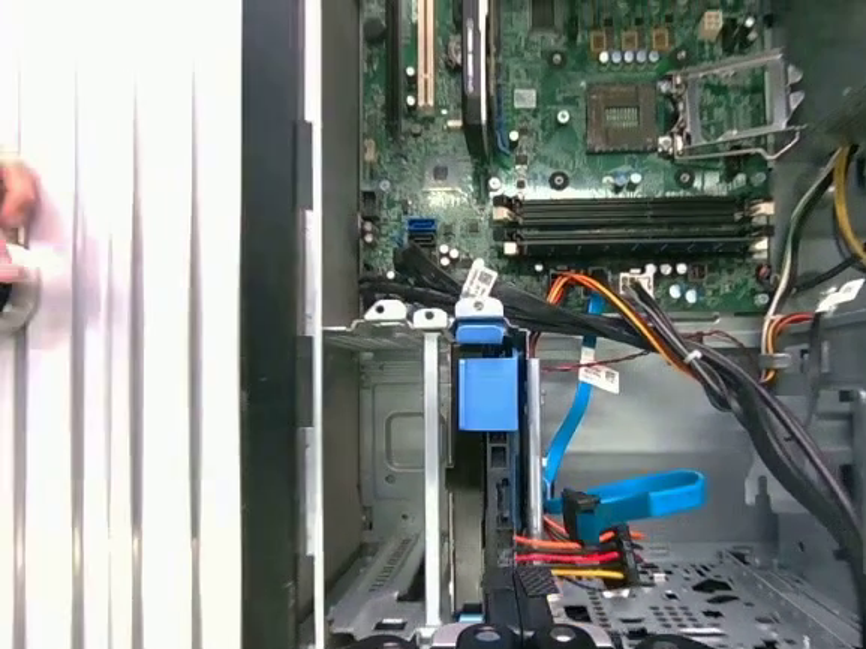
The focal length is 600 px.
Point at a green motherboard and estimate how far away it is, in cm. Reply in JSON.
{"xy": [577, 116], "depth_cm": 35.7}
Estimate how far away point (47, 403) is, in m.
0.38
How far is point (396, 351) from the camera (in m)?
0.37
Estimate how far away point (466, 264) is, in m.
0.36
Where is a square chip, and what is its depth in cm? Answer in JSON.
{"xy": [621, 111], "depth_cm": 35.5}
